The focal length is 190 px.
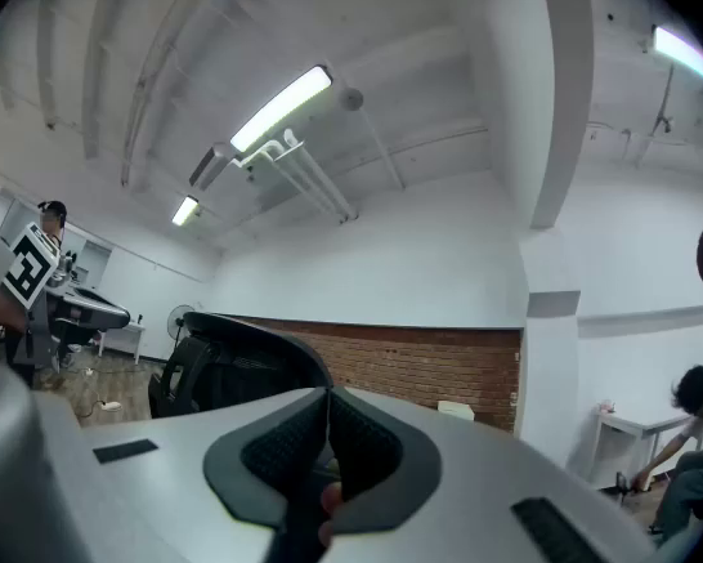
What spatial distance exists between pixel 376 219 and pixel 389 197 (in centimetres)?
35.4

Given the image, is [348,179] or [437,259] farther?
[348,179]

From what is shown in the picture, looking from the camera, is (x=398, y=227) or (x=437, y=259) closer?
(x=437, y=259)

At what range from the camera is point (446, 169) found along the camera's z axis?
2.011 metres

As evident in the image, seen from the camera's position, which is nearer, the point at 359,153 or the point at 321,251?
the point at 359,153

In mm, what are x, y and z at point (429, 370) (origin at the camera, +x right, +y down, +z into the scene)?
(707, 783, 1592)

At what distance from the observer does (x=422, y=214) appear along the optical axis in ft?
6.792

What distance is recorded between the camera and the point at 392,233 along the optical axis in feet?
7.147

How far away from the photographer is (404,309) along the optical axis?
1.795m

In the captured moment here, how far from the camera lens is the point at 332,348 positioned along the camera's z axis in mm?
2159

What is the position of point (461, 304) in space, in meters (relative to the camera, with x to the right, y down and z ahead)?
(0.943, 0.188, 1.558)

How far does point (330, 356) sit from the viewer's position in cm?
214.0

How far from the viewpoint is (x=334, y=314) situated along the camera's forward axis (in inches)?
85.44

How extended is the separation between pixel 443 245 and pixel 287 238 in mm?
2452

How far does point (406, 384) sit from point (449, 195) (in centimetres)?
201.8

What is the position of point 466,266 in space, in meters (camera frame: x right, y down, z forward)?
(1.044, -0.148, 1.651)

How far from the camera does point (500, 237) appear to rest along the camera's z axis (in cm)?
157.0

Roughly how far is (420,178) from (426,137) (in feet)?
1.699

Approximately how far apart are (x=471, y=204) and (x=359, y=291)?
1.511 m

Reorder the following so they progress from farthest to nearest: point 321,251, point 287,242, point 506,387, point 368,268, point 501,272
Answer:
point 287,242
point 321,251
point 368,268
point 501,272
point 506,387

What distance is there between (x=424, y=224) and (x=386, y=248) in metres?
0.473

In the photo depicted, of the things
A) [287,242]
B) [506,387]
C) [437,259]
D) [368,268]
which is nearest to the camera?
[506,387]

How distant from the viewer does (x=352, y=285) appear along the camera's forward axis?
7.204 feet
